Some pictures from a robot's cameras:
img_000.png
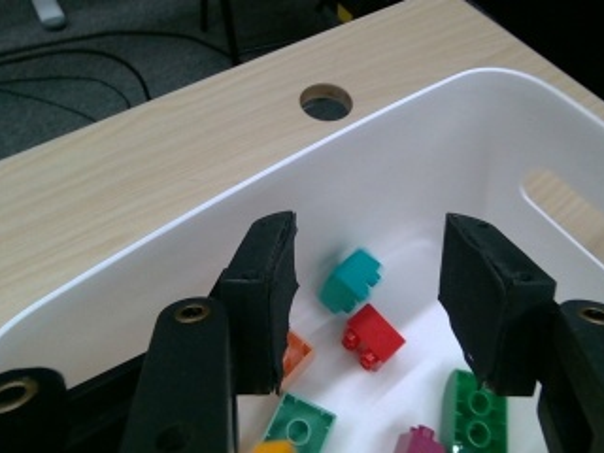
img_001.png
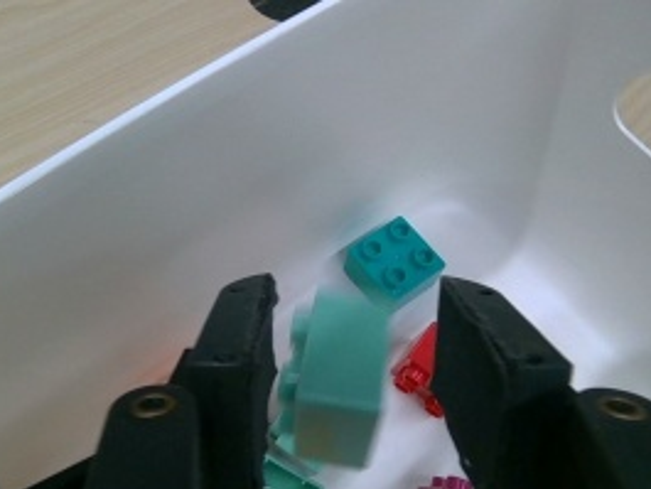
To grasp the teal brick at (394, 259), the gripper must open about 3.5 cm.
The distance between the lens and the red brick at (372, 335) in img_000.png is 23.8 cm.
